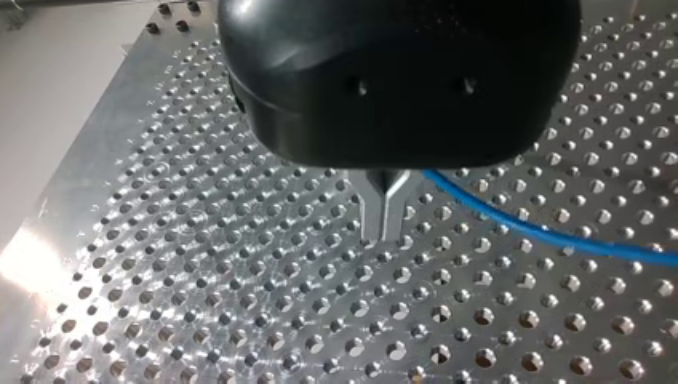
Tell me if pixel (579, 101) is beyond 60 centimetres from the camera. (yes/no) no
camera to pixel (650, 202) distance pls
Give it in centimeters. No need to be exact. Digits only. 25
whether pixel (518, 340) is farther from the viewer than pixel (389, 248)
(yes/no) no
